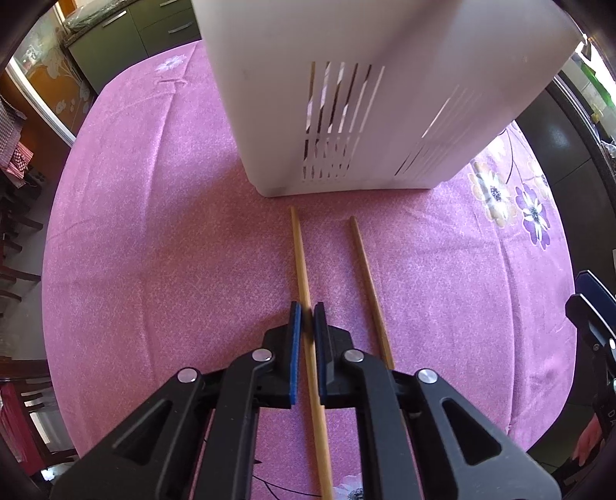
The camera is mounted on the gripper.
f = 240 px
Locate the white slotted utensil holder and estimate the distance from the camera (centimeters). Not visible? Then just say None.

(x=347, y=115), 8 centimetres

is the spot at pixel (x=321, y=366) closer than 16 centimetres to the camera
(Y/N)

Y

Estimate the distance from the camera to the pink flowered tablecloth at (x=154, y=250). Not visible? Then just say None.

13 centimetres

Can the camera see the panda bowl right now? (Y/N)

N

